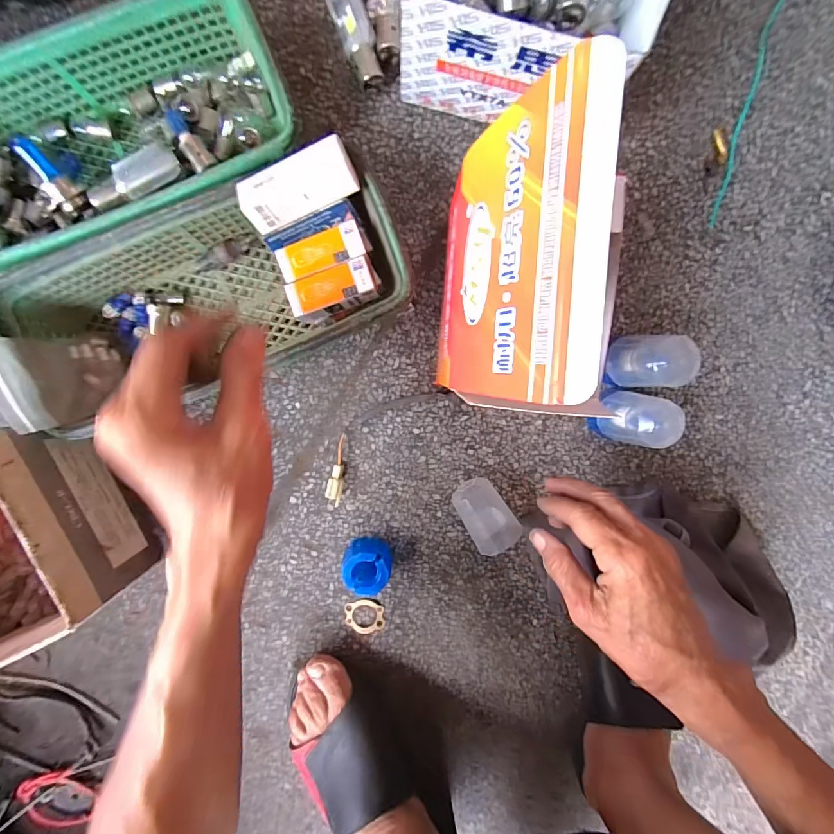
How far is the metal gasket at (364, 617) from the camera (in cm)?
39.1
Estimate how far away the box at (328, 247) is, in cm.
30.6
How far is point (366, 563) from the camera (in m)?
0.36
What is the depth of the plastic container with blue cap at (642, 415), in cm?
34.4
